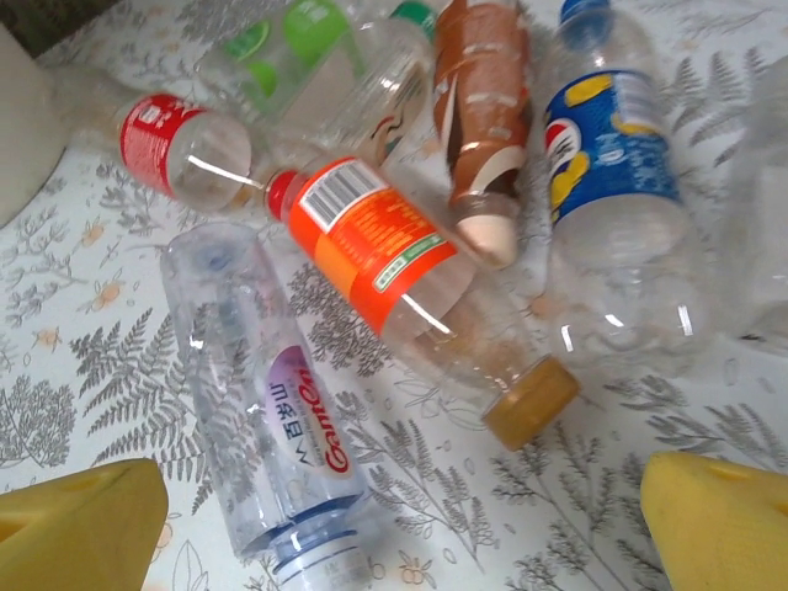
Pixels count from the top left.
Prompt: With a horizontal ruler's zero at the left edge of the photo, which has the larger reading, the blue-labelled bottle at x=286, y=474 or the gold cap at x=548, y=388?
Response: the gold cap

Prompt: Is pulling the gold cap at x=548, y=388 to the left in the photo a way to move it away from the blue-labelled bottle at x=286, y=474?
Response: no

